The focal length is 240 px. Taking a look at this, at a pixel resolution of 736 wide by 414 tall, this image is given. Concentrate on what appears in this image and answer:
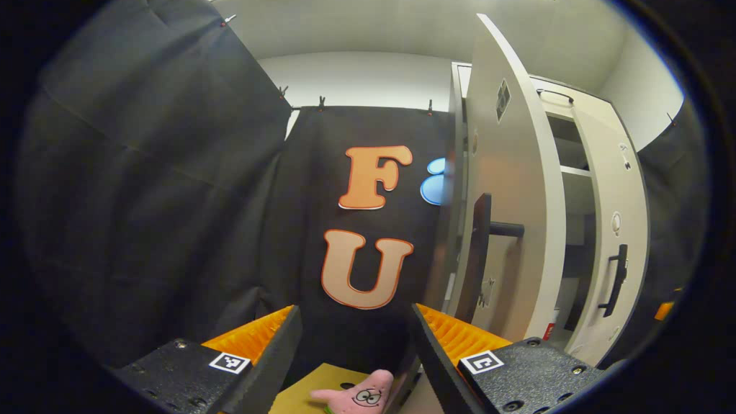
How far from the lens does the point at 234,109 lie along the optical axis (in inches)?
24.74

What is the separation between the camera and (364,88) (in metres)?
1.528

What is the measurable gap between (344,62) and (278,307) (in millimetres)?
2086

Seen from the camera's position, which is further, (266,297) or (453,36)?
(453,36)

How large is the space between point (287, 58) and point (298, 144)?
1.658 m

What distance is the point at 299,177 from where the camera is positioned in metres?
0.933

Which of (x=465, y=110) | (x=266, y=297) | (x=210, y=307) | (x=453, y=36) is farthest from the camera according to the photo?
(x=453, y=36)

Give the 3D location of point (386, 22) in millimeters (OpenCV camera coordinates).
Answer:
(182, -1701, 1299)

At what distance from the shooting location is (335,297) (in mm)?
807

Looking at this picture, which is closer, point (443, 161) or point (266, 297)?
point (266, 297)

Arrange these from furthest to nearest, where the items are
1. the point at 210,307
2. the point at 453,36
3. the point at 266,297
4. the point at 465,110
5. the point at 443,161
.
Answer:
the point at 453,36 → the point at 443,161 → the point at 266,297 → the point at 210,307 → the point at 465,110

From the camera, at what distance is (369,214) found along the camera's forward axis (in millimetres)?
865

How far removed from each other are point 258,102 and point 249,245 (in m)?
0.643

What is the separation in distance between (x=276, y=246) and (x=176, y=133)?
58.2 cm

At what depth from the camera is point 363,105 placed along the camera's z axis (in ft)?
3.396

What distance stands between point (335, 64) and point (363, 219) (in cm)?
169.9

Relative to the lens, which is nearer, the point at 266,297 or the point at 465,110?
the point at 465,110

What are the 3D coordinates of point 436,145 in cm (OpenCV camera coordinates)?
(29.0, -28.9, 91.2)

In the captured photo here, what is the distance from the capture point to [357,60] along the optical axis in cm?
163.5

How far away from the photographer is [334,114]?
1040 millimetres

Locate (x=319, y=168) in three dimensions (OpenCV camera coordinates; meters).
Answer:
(-0.207, -0.187, 0.952)

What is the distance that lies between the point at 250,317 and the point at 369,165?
82.8 centimetres

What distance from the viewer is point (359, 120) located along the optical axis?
100.4 cm
